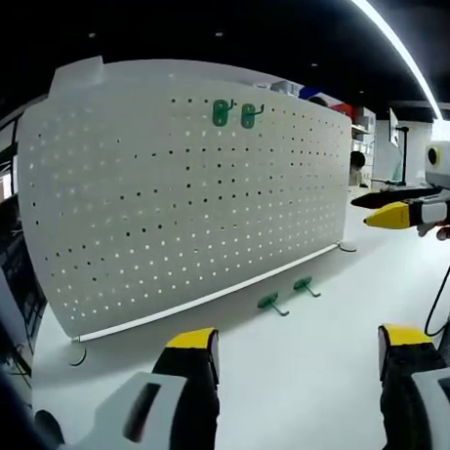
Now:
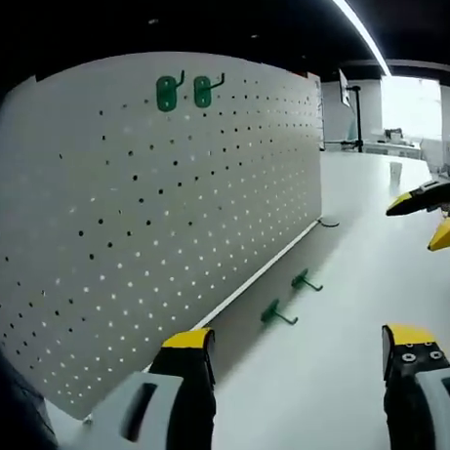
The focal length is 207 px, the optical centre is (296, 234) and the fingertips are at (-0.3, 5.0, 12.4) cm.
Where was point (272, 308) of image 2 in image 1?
[269, 300]
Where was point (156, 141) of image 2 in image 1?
[207, 146]
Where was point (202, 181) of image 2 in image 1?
[237, 185]
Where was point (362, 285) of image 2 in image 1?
[357, 300]
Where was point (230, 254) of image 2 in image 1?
[248, 248]
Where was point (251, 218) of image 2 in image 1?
[273, 224]
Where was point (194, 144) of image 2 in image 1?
[236, 156]
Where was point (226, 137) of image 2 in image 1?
[263, 154]
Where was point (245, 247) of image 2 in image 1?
[263, 246]
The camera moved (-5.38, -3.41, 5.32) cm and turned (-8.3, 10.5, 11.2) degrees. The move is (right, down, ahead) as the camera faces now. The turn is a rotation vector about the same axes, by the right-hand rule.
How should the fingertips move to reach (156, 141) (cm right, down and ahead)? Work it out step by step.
Same point in image 1: (207, 146)
Lens distortion: too large to triangulate
Depth ≈ 16.7 cm
Right of the camera ≈ -14.9 cm
Down from the camera ≈ -9.9 cm
Offset = (right, down, depth) - fingertips = (-14.9, -9.9, 16.7) - (-0.3, 5.0, 12.4) = (-14.6, -14.9, 4.3) cm
Between the fingers? no
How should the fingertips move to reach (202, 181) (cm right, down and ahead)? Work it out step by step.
Same point in image 1: (237, 185)
Lens distortion: too large to triangulate
Depth ≈ 23.6 cm
Right of the camera ≈ -11.8 cm
Down from the camera ≈ -6.7 cm
Offset = (right, down, depth) - fingertips = (-11.8, -6.7, 23.6) - (-0.3, 5.0, 12.4) = (-11.5, -11.7, 11.2) cm
Between the fingers? no
